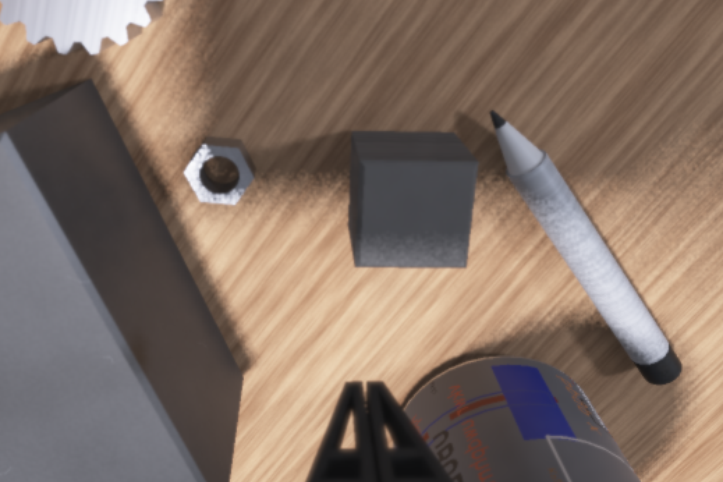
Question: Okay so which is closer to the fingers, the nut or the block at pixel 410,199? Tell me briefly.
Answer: Nearer: the block

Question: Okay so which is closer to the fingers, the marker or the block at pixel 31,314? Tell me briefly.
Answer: Nearer: the block

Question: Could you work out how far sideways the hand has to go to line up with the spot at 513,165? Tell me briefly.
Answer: Close to 4.5 cm right.

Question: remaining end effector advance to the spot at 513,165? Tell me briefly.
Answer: Something like 7.1 cm.

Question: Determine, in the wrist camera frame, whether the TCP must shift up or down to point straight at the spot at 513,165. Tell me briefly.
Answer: Up in the wrist-cam view.

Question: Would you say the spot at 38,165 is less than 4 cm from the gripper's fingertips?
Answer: no

